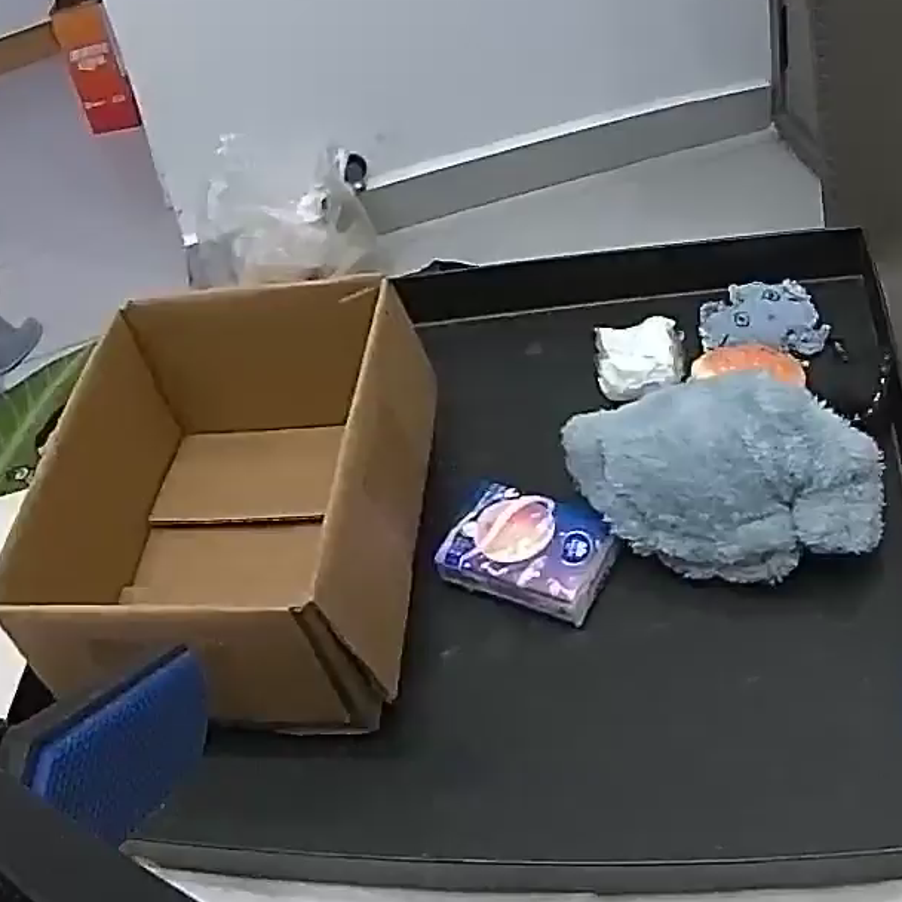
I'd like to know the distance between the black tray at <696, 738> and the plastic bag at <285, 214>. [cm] Looks like 110.1 centimeters.
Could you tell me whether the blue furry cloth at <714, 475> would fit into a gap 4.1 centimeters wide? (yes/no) No.
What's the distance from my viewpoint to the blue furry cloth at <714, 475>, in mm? I'd estimate 449 millimeters.
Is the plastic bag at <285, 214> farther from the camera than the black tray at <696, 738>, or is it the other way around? The plastic bag, it's more distant.
